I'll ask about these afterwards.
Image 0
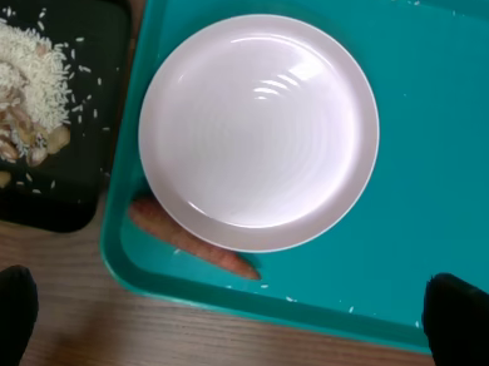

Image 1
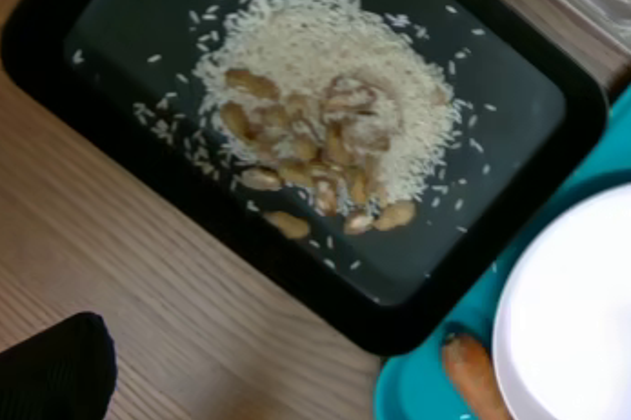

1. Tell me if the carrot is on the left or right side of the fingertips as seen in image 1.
Right
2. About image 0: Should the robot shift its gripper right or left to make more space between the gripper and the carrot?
Right
